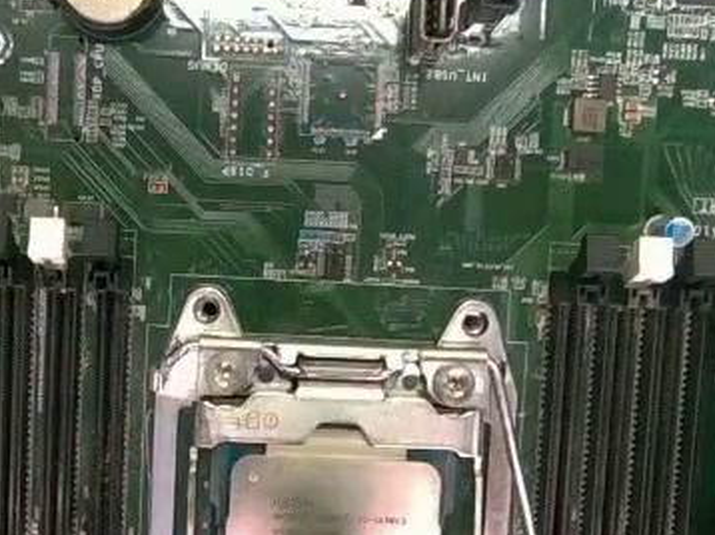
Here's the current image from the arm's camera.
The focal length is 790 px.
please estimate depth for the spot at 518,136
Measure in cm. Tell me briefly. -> Around 17.3 centimeters.
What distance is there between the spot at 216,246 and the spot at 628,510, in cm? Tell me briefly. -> Just about 10.5 centimeters.
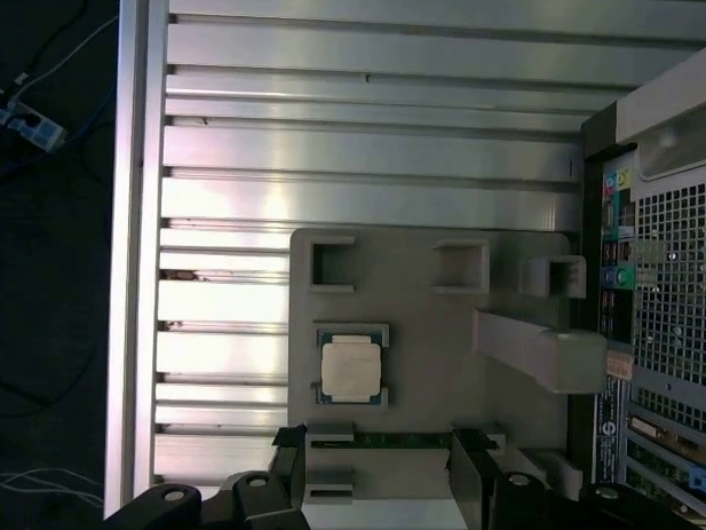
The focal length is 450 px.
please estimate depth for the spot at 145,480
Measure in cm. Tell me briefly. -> Around 34.6 centimeters.
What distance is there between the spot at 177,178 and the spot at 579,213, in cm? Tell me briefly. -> Just about 31.5 centimeters.
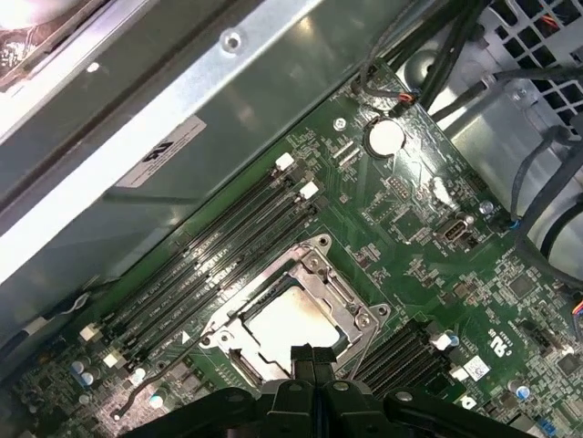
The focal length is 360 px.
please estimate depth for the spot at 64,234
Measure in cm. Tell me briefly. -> Around 10.9 centimeters.
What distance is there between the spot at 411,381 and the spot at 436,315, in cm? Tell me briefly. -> Just about 4.4 centimeters.
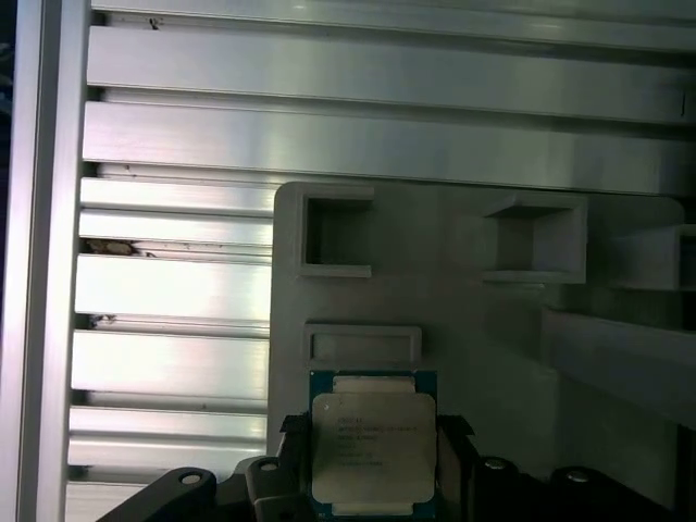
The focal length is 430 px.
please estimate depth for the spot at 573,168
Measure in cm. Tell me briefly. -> Around 22.9 centimeters.
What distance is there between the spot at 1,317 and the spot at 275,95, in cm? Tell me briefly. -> Just about 18.2 centimeters.
